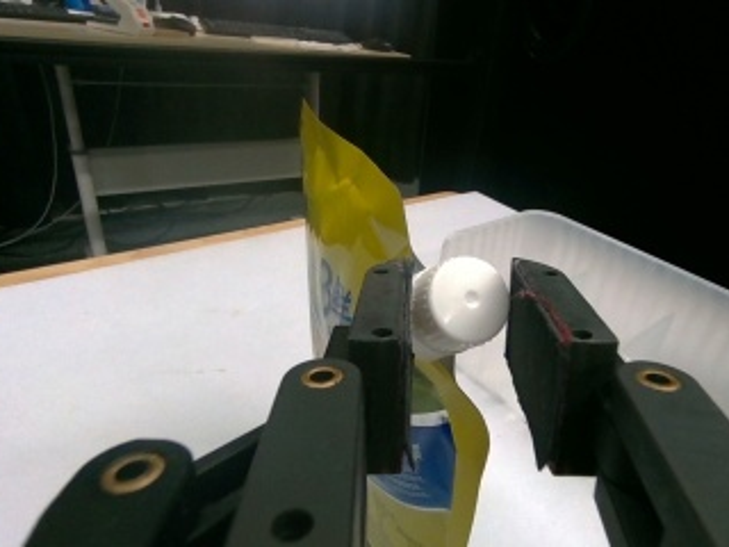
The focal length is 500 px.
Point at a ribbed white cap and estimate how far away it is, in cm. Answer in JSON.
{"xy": [461, 292], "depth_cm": 9.3}
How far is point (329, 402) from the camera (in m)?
0.06
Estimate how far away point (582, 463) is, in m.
0.08
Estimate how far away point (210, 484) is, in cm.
6.1
